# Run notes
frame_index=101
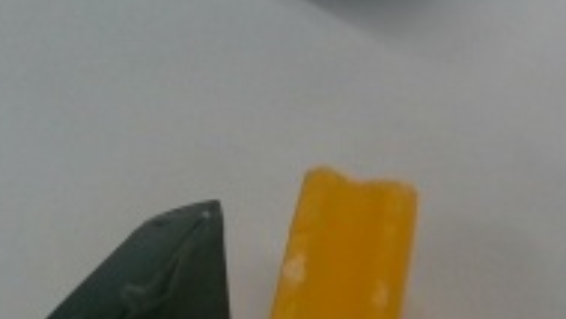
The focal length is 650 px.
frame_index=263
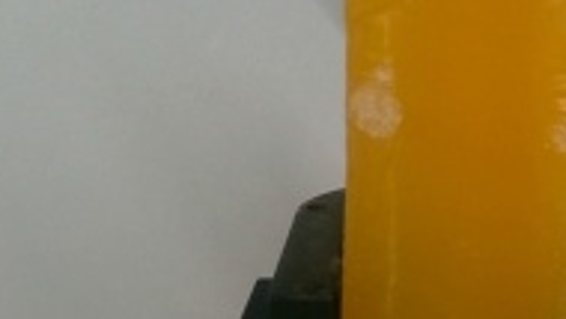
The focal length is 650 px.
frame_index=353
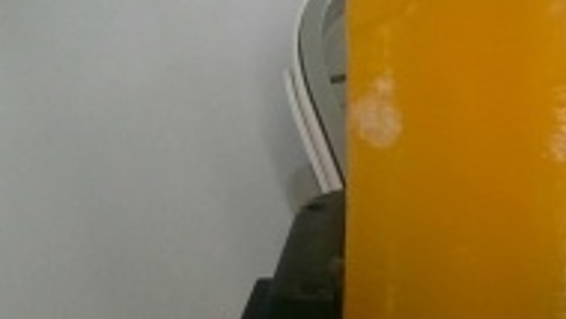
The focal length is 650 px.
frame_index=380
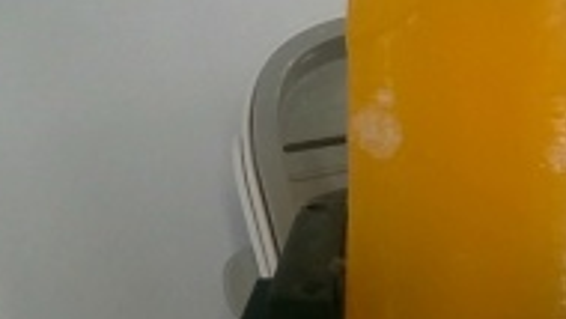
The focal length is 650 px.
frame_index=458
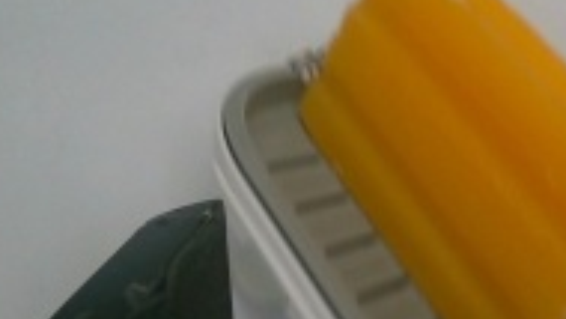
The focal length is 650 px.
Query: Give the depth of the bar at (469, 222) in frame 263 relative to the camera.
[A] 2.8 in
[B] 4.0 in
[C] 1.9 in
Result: A
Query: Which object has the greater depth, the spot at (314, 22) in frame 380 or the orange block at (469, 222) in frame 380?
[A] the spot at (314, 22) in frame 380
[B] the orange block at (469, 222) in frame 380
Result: A
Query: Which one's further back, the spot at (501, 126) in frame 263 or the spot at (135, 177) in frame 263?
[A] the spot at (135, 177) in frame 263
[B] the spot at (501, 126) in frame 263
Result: A
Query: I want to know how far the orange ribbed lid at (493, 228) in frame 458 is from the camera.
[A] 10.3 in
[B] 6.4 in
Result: B
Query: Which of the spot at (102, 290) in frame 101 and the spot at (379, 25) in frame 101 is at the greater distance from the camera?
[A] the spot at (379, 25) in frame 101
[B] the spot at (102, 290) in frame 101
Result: A
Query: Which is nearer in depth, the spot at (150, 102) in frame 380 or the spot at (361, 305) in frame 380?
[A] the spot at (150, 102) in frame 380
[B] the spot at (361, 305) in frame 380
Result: B
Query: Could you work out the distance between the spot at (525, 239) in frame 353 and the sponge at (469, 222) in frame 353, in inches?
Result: 0.3 in
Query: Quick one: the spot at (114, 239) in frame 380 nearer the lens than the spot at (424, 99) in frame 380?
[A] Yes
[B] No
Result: B
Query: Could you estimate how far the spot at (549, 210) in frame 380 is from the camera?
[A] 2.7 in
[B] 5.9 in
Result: A
